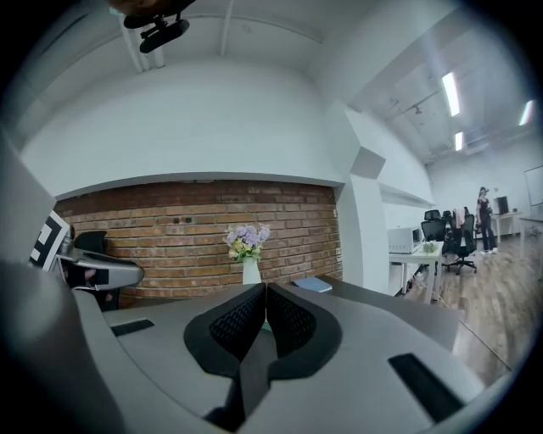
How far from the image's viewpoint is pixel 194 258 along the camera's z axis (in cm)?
63.7

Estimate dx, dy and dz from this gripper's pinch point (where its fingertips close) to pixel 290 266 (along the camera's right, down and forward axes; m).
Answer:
(0.150, 0.250, 0.689)

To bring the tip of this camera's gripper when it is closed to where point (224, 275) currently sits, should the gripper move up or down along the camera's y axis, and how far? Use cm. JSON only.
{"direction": "down", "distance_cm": 26.4}

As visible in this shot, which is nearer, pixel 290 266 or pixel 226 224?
pixel 226 224

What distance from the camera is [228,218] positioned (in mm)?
725

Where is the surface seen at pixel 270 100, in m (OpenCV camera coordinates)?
(0.014, -0.940, 0.790)

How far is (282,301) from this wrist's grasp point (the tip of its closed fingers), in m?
0.03

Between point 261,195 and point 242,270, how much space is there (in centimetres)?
47.5

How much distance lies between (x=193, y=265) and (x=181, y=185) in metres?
0.47

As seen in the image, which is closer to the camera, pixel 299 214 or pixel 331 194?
pixel 299 214

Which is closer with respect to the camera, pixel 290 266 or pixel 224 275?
pixel 224 275

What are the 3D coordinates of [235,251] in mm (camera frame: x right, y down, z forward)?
(-147, 140, 552)

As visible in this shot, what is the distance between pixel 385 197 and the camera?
1317mm

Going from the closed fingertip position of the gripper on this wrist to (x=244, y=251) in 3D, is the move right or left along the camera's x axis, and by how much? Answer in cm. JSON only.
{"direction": "left", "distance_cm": 9.4}

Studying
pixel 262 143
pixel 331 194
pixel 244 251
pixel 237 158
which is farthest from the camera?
pixel 331 194

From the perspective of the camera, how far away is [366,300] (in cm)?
42.1

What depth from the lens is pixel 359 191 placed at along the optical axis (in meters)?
0.83

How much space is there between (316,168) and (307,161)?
80mm

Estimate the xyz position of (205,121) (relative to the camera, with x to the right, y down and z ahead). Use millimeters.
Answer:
(-382, -600, 621)

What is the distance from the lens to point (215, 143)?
623mm

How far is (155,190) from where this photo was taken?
61.1 centimetres

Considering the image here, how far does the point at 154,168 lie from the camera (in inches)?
20.06

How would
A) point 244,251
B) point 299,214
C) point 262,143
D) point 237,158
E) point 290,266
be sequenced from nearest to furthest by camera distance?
point 244,251, point 237,158, point 262,143, point 290,266, point 299,214

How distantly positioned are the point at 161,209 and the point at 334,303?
0.86m

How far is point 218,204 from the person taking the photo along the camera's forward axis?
71.8 cm

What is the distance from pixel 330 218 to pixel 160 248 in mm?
1162

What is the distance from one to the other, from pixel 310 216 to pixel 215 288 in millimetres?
769
